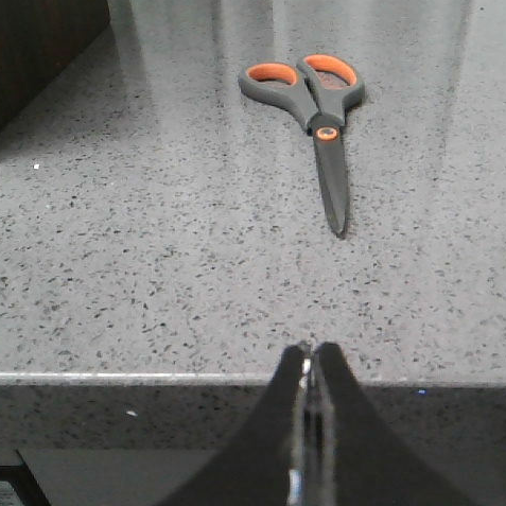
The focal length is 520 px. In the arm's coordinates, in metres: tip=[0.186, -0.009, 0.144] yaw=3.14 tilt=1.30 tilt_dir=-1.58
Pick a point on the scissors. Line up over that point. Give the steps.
Scissors: pixel (318, 105)
Going straight down, the gripper lands at: (316, 476)
Error right in the image ≈ 0.008 m
Error up in the image ≈ 0.224 m
Image right, in the arm's axes = (cos(yaw), sin(yaw)) = (cos(3.14), sin(3.14)) = (-1.000, 0.002)
Image up, in the arm's axes = (-sin(yaw), cos(yaw)) = (-0.002, -1.000)
Move = error right · image right + error up · image up = 0.008 · (-1.000, 0.002) + 0.224 · (-0.002, -1.000) = (-0.008, -0.224) m
New position = tip + move = (0.186, -0.009) + (-0.008, -0.224) = (0.178, -0.233) m
Length of the move = √((-0.008)² + (-0.224)²) = 0.224 m
Lined up before the move (within 0.02 m)? 0.224 ≥ 0.02, so no
